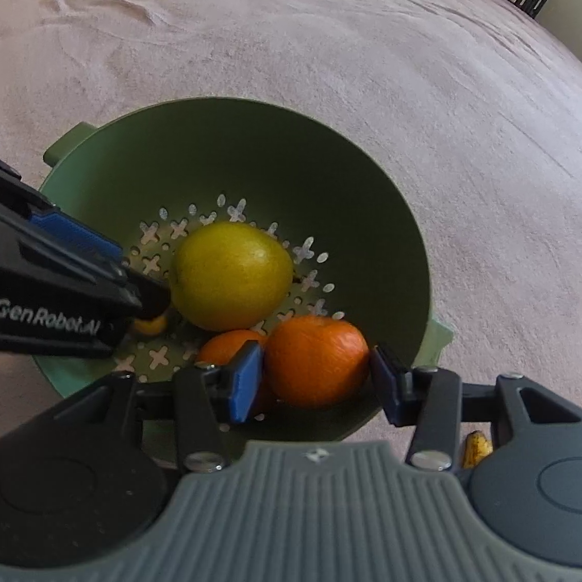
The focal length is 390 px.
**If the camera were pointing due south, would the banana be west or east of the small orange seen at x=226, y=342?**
West.

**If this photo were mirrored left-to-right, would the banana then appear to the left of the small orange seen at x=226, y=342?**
Yes.

